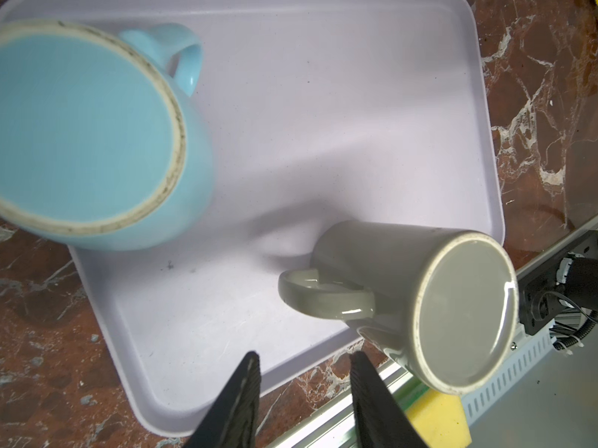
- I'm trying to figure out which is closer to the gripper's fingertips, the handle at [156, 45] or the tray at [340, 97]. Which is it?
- the handle
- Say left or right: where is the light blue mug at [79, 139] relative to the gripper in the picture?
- left
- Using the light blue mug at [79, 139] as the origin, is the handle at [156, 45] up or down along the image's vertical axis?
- up
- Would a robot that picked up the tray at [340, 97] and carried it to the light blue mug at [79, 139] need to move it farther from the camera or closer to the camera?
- closer
